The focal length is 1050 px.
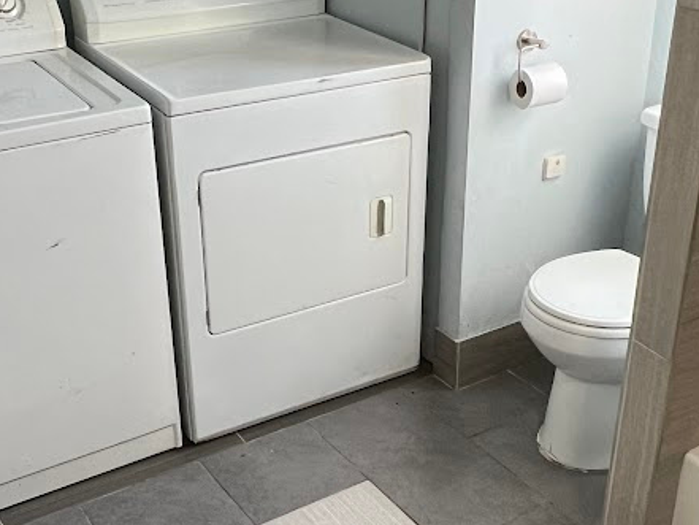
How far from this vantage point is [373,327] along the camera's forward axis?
2578 mm

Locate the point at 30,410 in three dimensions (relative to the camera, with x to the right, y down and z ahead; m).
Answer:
(-0.66, 0.30, 2.18)

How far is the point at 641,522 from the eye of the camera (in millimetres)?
1917

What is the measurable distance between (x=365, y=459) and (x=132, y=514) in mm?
534

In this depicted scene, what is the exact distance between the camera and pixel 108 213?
6.91 feet

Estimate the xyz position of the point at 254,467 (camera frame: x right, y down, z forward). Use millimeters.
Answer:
(-215, 466, 2394)

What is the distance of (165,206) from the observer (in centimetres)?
221

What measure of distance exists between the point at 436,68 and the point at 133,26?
0.71 meters

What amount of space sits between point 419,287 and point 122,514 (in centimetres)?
89

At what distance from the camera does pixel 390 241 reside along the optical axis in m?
2.50

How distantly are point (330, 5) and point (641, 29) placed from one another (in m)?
0.78

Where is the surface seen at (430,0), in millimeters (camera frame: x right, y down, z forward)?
(185, -594, 2408)

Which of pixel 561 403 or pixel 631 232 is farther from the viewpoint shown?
pixel 631 232

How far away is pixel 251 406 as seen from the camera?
2479 mm

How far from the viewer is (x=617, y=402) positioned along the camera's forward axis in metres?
2.30

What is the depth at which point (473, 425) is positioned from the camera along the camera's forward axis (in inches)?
99.8

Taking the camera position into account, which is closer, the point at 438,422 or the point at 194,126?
the point at 194,126

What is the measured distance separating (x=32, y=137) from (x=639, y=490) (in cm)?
129

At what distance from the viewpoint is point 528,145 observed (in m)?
2.52

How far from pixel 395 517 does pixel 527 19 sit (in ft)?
3.73
